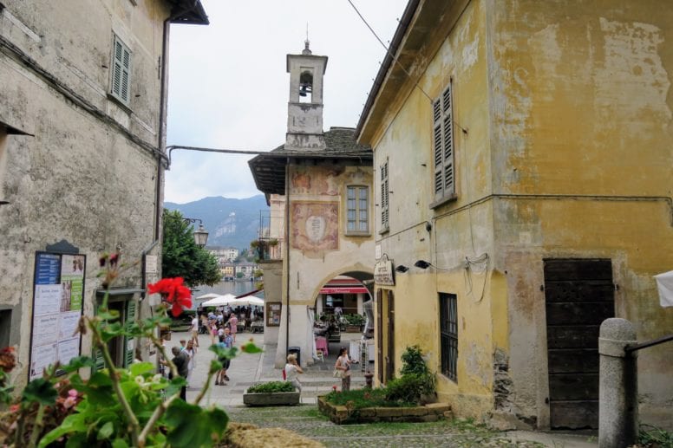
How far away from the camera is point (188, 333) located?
97.4 feet

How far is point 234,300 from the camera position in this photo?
31047 mm

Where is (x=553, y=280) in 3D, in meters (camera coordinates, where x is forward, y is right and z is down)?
(6.30, 2.78, 0.72)

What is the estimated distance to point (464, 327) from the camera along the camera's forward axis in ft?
24.1

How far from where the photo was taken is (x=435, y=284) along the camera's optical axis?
29.3 feet

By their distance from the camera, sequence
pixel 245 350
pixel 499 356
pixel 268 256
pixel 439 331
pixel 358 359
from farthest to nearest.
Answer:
pixel 268 256
pixel 358 359
pixel 439 331
pixel 499 356
pixel 245 350

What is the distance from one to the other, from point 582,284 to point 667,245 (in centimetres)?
134

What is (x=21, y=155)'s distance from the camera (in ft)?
22.4

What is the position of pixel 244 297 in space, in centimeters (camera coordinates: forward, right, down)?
(3186, -597, 477)

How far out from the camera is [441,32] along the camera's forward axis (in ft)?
27.8

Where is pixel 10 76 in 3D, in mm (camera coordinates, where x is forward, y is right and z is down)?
(6539, -4321, -1956)

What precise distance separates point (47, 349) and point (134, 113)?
5417mm

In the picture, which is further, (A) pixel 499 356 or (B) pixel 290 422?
(B) pixel 290 422

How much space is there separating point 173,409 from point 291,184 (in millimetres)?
19080

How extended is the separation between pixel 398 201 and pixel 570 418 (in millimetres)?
6581

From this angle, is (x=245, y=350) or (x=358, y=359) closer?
(x=245, y=350)

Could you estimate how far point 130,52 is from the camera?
411 inches

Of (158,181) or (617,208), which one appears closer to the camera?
(617,208)

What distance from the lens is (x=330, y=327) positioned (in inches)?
1024

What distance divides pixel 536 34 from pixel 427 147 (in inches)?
123

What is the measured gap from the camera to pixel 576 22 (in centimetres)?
666

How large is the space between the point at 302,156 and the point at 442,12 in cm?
1239

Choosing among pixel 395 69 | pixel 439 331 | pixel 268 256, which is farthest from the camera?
pixel 268 256
